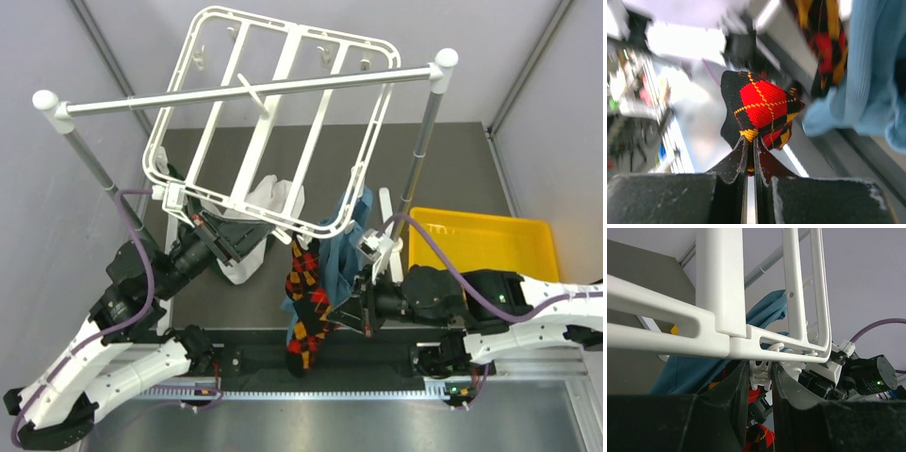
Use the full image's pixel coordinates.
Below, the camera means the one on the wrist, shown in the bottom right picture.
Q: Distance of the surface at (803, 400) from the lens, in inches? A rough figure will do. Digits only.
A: 3
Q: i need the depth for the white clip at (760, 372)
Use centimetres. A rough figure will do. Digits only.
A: 14
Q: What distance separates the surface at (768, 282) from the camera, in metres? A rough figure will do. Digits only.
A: 0.82
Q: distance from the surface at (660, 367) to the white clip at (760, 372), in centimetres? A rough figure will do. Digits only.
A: 50
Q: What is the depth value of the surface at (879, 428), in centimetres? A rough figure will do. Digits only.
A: 3
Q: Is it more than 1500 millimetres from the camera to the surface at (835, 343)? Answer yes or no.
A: No.
